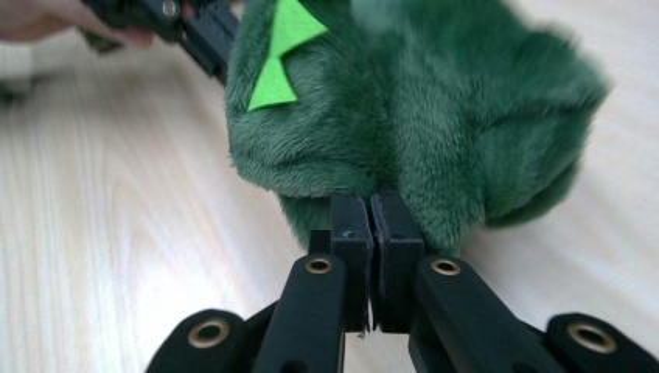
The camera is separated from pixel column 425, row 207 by 9.2 cm.
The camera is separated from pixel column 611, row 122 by 17.8 cm.
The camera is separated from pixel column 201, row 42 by 14.9 cm.
